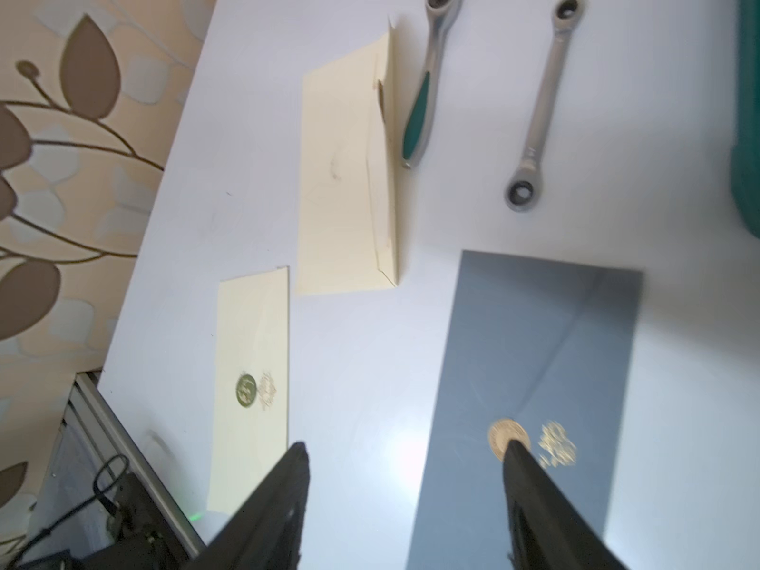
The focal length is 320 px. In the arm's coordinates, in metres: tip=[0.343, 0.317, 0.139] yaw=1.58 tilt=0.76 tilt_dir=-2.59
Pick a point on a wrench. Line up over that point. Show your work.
Wrench: at (523, 191)
Spot straight below the gripper: (493, 394)
Gap right in the picture ≈ 0.026 m
Gap up in the picture ≈ 0.129 m
Picture right, in the arm's axes = (cos(yaw), sin(yaw)) = (cos(1.58), sin(1.58)) = (-0.009, 1.000)
Picture up, in the arm's axes = (-sin(yaw), cos(yaw)) = (-1.000, -0.009)
Move = gap right × picture right + gap up × picture up = 0.026 × (-0.009, 1.000) + 0.129 × (-1.000, -0.009) = (-0.129, 0.025) m
Target = tip + move = (0.343, 0.317) + (-0.129, 0.025) = (0.214, 0.342) m
Distance to move = √((-0.129)² + 0.025²) = 0.131 m
Already lined up (within 0.02 m)? 0.131 ≥ 0.02, so no
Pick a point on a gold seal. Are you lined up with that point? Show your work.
Gold seal: at (501, 427)
Spot straight below the gripper: (493, 394)
Gap right in the picture ≈ 0.004 m
Gap up in the picture ≈ -0.019 m
Picture right, in the arm's axes = (cos(yaw), sin(yaw)) = (cos(1.58), sin(1.58)) = (-0.009, 1.000)
Picture up, in the arm's axes = (-sin(yaw), cos(yaw)) = (-1.000, -0.009)
Move = gap right × picture right + gap up × picture up = 0.004 × (-0.009, 1.000) + (-0.019) × (-1.000, -0.009) = (0.019, 0.004) m
Target = tip + move = (0.343, 0.317) + (0.019, 0.004) = (0.362, 0.321) m
Distance to move = √(0.019² + 0.004²) = 0.019 m
Lined up (within 0.02 m)? 0.019 < 0.02, so yes
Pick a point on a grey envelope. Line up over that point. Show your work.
Grey envelope: at (539, 346)
Spot straight below the gripper: (493, 394)
Gap right in the picture ≈ 0.030 m
Gap up in the picture ≈ 0.031 m
Picture right, in the arm's axes = (cos(yaw), sin(yaw)) = (cos(1.58), sin(1.58)) = (-0.009, 1.000)
Picture up, in the arm's axes = (-sin(yaw), cos(yaw)) = (-1.000, -0.009)
Move = gap right × picture right + gap up × picture up = 0.030 × (-0.009, 1.000) + 0.031 × (-1.000, -0.009) = (-0.031, 0.030) m
Target = tip + move = (0.343, 0.317) + (-0.031, 0.030) = (0.312, 0.347) m
Distance to move = √((-0.031)² + 0.030²) = 0.043 m
Already lined up (within 0.02 m)? 0.043 ≥ 0.02, so no
